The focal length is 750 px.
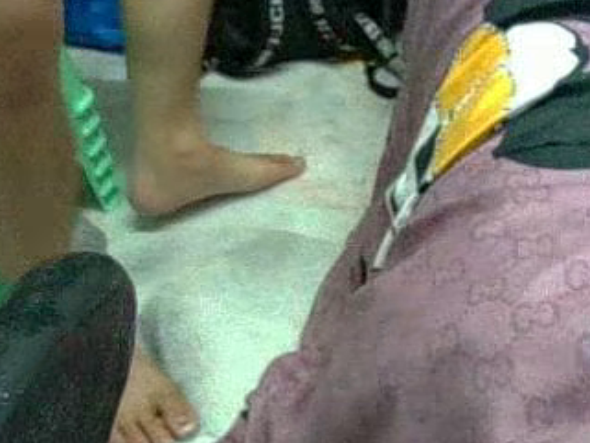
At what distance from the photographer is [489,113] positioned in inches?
15.14

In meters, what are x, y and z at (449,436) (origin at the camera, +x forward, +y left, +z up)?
(0.249, -0.053, -0.073)

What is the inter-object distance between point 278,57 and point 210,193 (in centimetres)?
37.9

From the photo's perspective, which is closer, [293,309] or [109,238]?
[293,309]

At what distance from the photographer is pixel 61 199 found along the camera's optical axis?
0.610 m

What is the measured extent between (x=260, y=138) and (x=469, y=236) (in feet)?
2.760

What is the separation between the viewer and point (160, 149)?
2.980 ft

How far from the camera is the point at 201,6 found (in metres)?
0.854

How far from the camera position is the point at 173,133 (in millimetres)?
903

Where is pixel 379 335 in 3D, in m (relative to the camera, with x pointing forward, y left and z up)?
(0.311, -0.036, -0.048)

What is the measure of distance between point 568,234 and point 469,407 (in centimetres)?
7.4

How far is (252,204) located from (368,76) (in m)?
0.367

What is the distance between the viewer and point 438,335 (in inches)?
10.62

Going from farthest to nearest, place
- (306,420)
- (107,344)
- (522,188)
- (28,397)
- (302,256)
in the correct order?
(302,256)
(306,420)
(522,188)
(107,344)
(28,397)

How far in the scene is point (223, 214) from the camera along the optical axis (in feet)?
3.250

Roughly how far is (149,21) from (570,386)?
2.348ft

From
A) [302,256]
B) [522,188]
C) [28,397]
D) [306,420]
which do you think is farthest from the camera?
[302,256]

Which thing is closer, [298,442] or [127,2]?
[298,442]

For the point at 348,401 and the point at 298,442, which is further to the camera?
the point at 298,442

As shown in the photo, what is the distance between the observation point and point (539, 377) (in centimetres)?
23.2

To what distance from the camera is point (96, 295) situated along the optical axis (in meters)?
0.088

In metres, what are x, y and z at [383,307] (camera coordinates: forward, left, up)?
(0.319, -0.038, -0.038)

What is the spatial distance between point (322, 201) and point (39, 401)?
0.931 metres
